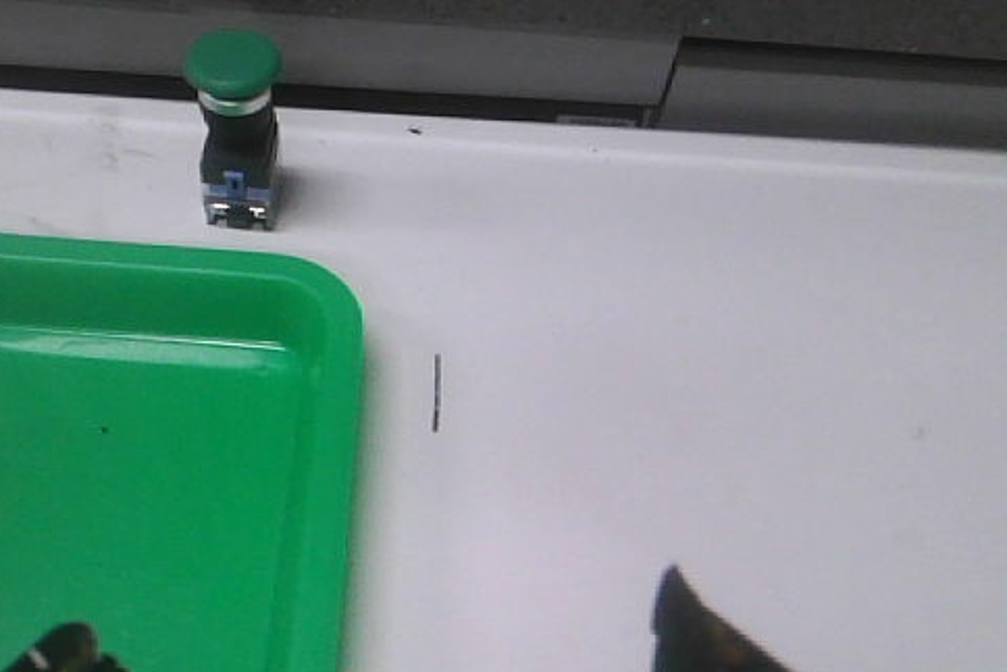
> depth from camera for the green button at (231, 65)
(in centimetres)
Its depth is about 39.6 centimetres.
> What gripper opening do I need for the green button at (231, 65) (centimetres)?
Around 3.6 centimetres across.
